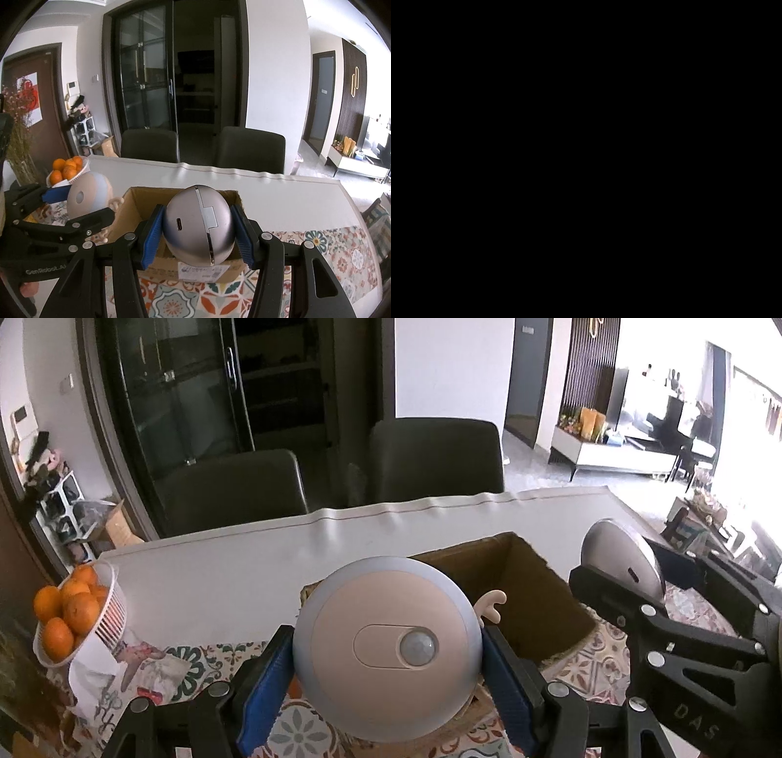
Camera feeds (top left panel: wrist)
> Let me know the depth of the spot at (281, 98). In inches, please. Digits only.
43.5
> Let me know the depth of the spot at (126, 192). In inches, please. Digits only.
11.6
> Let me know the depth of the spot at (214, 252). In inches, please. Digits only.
3.3
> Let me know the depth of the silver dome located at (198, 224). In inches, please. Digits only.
3.6
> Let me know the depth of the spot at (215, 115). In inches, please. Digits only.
63.1
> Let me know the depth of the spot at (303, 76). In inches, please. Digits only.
36.4
